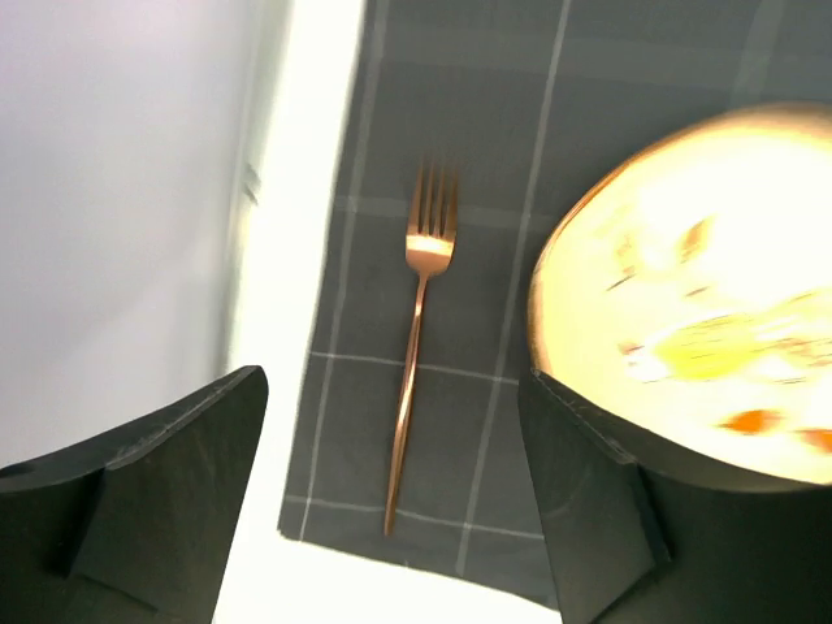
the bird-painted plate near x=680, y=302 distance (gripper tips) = 204 millimetres
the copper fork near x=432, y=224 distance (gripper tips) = 169 millimetres
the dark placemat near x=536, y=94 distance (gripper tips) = 217 millimetres
